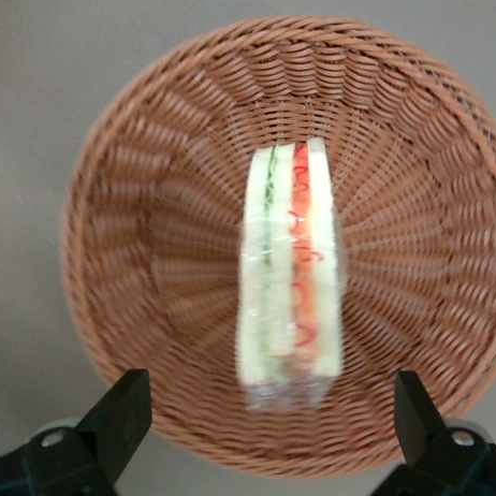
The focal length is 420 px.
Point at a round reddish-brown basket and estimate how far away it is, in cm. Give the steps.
Pixel: (434, 200)
Edge pixels: (103, 373), (492, 118)
Span in pixels = √((492 - 103)² + (373 - 118)²) = 465 px
Real span ≈ 28.9 cm
Distance = focal length × real span / span in pixels = 420 × 28.9 / 465 = 26.1 cm
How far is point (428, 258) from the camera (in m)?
0.30
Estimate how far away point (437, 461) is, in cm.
9.6
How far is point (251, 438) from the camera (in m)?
0.29
